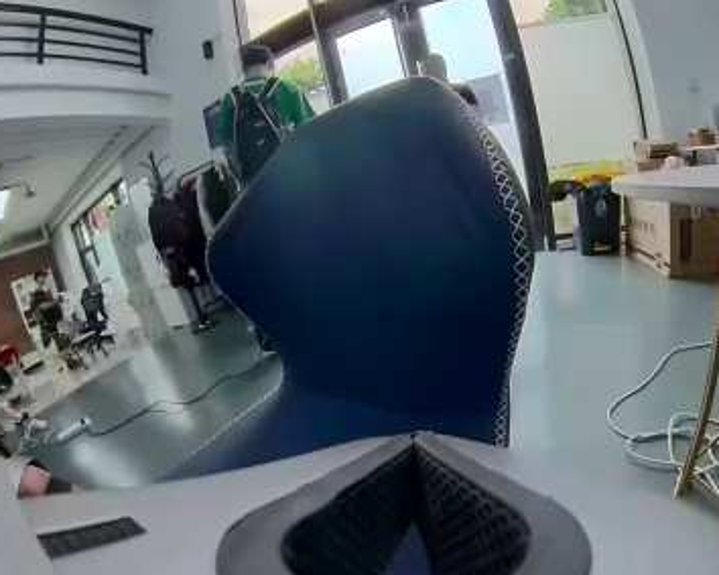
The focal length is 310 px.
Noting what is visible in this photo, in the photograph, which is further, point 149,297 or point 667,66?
point 149,297

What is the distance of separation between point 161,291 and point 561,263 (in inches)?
159.82

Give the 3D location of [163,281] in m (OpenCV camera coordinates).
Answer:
(-2.229, -0.067, 3.307)

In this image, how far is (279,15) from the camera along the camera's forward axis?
8.617 feet

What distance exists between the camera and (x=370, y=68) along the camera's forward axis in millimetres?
2451

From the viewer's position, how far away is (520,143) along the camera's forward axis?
214.7cm

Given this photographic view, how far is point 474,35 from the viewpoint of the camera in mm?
2015

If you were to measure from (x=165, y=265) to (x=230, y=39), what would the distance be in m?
2.405

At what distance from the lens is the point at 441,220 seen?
0.837 ft

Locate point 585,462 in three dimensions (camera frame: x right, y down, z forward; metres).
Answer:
(0.522, 0.425, 0.551)

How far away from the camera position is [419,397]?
329 mm

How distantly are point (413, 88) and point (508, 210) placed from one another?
0.192 m

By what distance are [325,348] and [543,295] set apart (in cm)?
156.6

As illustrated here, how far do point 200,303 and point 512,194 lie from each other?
349.8cm

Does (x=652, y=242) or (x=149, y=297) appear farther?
(x=149, y=297)

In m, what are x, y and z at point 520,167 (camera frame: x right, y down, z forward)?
(1.308, -1.007, 2.223)

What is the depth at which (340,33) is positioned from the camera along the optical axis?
2425 mm

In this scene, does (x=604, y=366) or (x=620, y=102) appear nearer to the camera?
(x=604, y=366)

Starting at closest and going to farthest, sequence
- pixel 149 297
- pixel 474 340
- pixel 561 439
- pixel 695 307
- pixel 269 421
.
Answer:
pixel 474 340
pixel 269 421
pixel 561 439
pixel 695 307
pixel 149 297

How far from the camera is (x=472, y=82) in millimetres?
2158

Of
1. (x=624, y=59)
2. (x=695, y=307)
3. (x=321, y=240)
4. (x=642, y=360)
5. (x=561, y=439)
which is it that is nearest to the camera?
(x=321, y=240)

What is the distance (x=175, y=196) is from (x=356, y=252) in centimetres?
327.7

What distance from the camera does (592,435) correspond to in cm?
61.2
